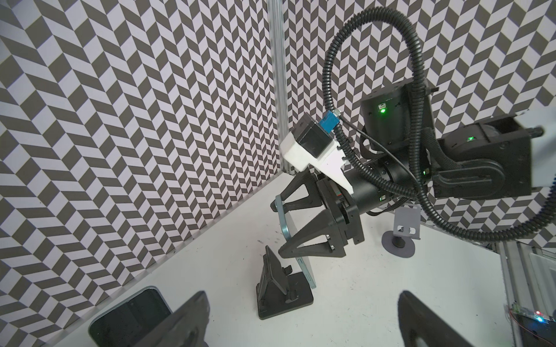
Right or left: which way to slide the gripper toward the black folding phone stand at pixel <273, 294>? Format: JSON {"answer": "left"}
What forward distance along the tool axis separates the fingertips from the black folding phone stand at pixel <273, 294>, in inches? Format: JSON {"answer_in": 8}
